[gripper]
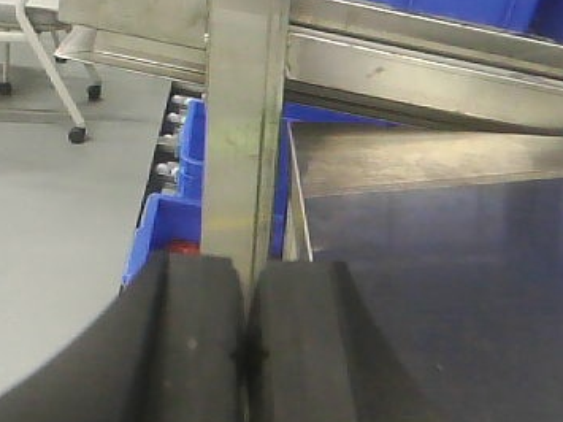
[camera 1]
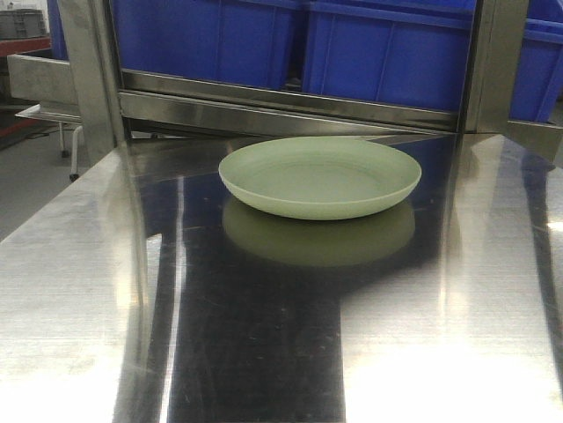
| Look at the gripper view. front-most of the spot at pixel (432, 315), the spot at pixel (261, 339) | The spot at pixel (261, 339). |
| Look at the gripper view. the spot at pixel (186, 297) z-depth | 0.105 metres. |
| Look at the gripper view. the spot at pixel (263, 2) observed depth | 0.609 metres. |
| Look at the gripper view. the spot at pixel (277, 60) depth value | 0.635 metres. |
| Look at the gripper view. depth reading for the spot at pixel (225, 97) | 0.642 metres. |
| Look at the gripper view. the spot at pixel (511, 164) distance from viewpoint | 0.608 metres. |
